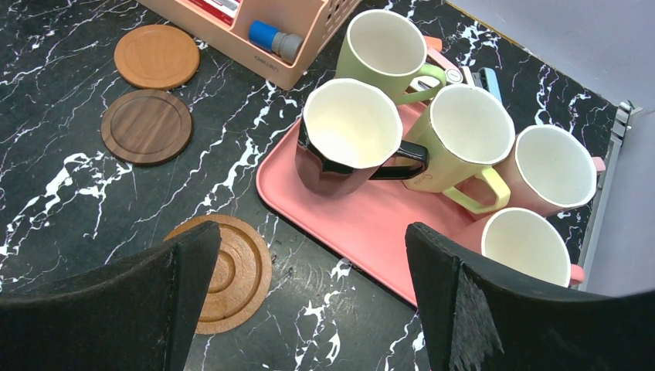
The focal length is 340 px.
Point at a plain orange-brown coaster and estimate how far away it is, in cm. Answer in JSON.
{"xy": [155, 53], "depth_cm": 38.2}
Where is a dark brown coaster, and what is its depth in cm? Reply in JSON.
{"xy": [146, 129], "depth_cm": 34.9}
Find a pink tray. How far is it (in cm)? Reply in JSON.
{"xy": [358, 223], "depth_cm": 36.1}
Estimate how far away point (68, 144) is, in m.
0.334
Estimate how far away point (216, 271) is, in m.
0.318
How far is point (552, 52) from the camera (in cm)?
51.3
